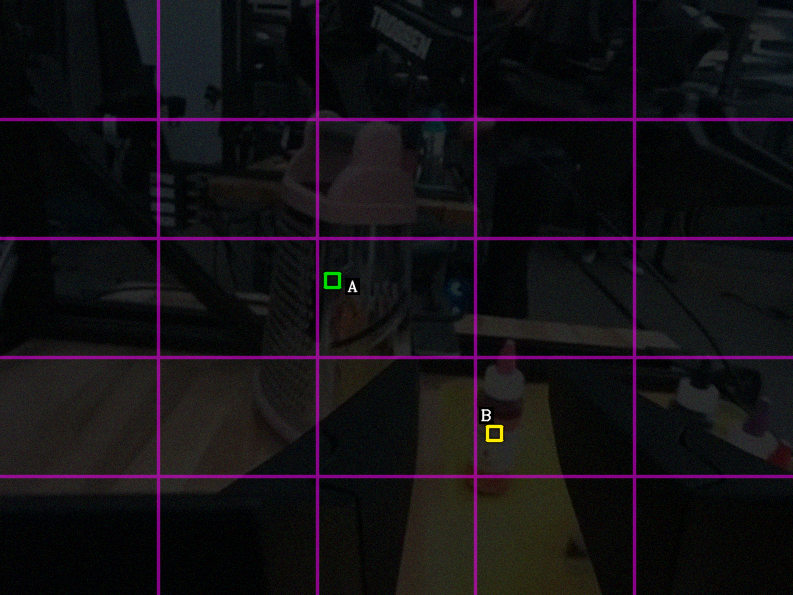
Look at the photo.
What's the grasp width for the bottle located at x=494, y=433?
Looks like 1.4in.

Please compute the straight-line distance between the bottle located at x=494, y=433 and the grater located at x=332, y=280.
roughly 6.4in

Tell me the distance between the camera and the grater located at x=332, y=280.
The grater located at x=332, y=280 sits about 15.4in away.

